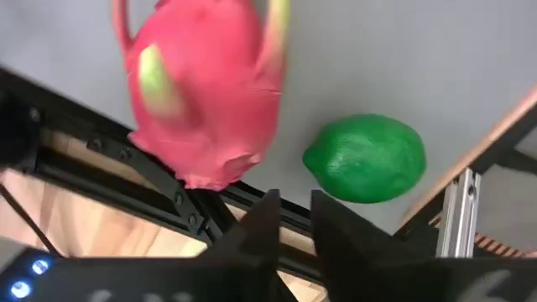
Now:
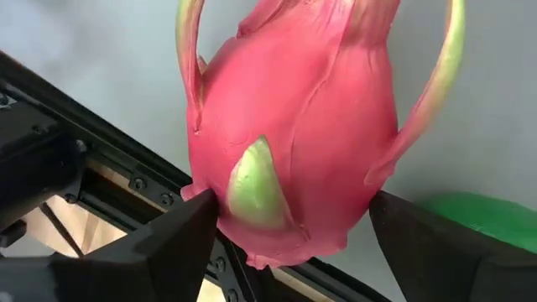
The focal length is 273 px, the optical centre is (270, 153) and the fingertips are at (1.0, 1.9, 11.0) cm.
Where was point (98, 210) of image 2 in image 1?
[56, 179]
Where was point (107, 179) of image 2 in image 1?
[62, 154]
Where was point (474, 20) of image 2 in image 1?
out of view
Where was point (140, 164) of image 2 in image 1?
[96, 127]
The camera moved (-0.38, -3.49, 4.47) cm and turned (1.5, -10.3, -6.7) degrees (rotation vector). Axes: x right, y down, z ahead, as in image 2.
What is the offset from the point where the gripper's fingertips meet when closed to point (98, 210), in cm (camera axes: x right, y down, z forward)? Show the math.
In image 1: (56, 179)
Lens distortion: small
Without the rotation = (56, 179) rotated by (-1.5, 10.3, 6.7) degrees = (124, 163)
Shift in y = 163 - 210 = -47 px
Pixels from centre = 163 - 153 = 10 px
Depth = (focal length * move down - pixels from centre * move ahead) / shift = (273 * (-3.49) - 10 * 4.47) / (-47) = (-952.77 - 44.7) / (-47) = -997.47 / (-47) = 21.2 cm
Right of the camera: about -13.6 cm
Down from the camera: about 4.5 cm
Offset = (right, down, depth) - fingertips = (-13.6, 4.5, 21.2) - (1.0, 1.9, 11.0) = (-14.6, 2.6, 10.2) cm
Would the fingertips close on that exact spot? no
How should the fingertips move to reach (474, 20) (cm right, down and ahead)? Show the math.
In image 1: out of view, so can't triangulate
Depth: about 12.0 cm
Right of the camera = (x - centre x) * depth / focal length = (474 - 270) * 12.0 / 273 = 9.0 cm
Down from the camera = (y - centre y) * depth / focal length = (20 - 153) * 12.0 / 273 = -5.8 cm
Offset = (right, down, depth) - fingertips = (9.0, -5.8, 12.0) - (1.0, 1.9, 11.0) = (8.0, -7.7, 1.0) cm
Would the fingertips close on that exact spot? no
